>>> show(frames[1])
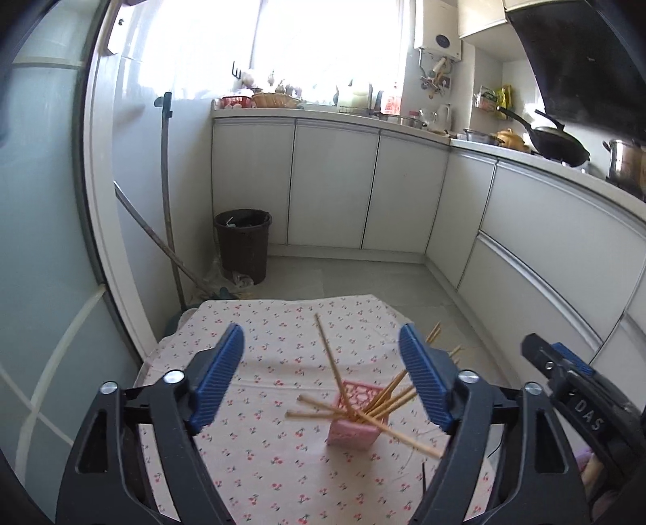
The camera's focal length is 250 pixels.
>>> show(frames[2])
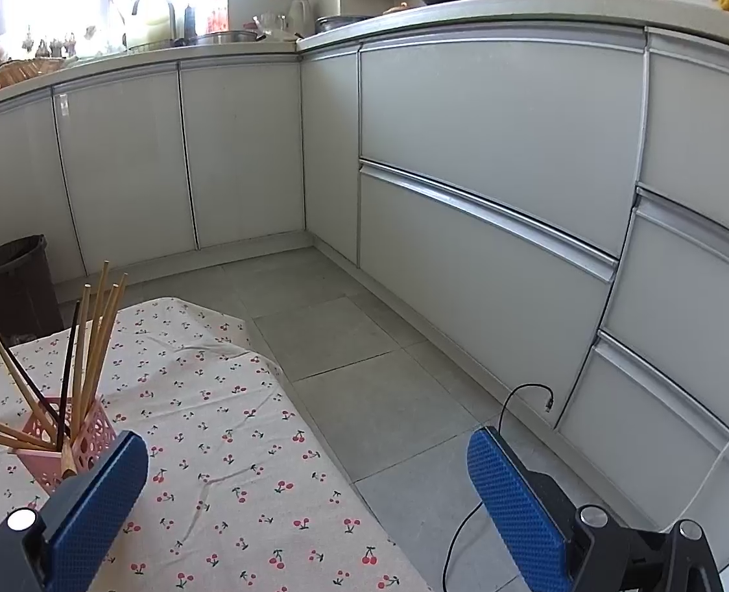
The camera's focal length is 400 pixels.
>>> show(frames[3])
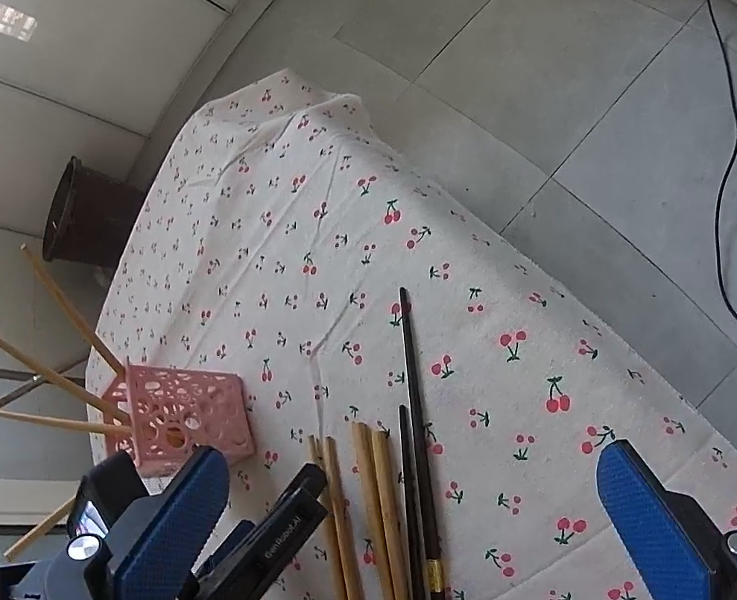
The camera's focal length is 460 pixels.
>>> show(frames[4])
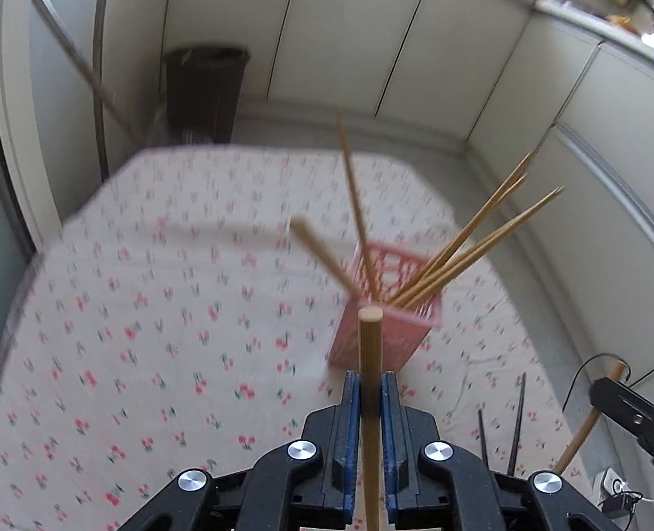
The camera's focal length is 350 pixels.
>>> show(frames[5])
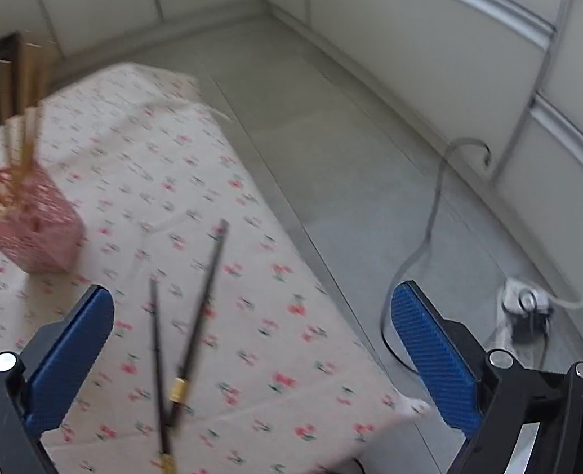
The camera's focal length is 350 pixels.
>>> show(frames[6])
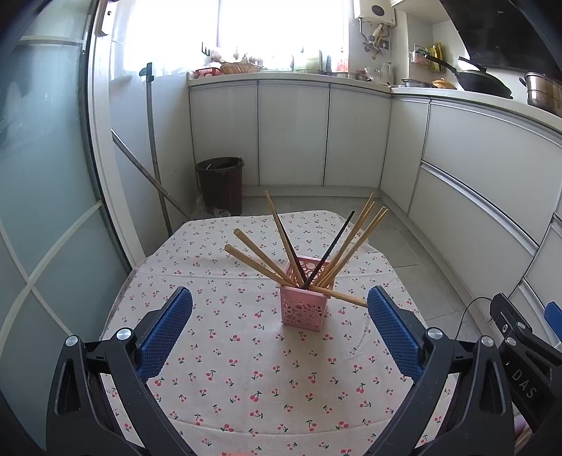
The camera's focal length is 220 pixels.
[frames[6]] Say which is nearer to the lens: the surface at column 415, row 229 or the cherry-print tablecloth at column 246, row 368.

cherry-print tablecloth at column 246, row 368

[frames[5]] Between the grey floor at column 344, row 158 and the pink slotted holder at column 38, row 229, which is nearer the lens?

pink slotted holder

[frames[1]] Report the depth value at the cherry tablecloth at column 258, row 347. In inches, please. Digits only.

19

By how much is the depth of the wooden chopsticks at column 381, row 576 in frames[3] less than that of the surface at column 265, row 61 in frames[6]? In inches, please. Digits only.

44

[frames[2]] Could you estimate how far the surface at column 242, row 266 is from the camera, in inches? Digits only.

54

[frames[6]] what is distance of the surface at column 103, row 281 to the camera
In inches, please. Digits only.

14

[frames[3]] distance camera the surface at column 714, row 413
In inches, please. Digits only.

14

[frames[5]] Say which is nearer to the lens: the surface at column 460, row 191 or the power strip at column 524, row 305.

power strip at column 524, row 305

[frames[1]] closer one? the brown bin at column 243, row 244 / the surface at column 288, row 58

brown bin at column 243, row 244

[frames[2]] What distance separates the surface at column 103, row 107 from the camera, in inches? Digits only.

36

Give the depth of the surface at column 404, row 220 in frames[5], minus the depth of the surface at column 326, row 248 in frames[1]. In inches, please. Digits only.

-28

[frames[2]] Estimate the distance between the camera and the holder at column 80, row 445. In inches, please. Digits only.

9

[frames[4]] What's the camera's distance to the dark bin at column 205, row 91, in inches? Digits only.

33

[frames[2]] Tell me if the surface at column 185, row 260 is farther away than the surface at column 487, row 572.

yes

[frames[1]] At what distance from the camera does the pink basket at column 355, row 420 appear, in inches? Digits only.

11

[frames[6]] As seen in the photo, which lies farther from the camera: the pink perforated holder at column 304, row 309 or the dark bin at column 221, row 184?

dark bin

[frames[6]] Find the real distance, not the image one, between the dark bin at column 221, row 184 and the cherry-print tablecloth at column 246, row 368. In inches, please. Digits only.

35

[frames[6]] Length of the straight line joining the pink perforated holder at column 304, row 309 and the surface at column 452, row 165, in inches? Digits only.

33

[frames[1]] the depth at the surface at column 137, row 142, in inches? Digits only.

18

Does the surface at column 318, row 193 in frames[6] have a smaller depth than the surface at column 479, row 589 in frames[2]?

no

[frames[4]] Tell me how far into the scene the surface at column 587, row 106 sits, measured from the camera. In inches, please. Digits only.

28

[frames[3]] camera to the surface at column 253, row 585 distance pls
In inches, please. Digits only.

7

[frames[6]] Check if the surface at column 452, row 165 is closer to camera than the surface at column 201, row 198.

yes

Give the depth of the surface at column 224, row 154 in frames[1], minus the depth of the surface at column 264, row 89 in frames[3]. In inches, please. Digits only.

22

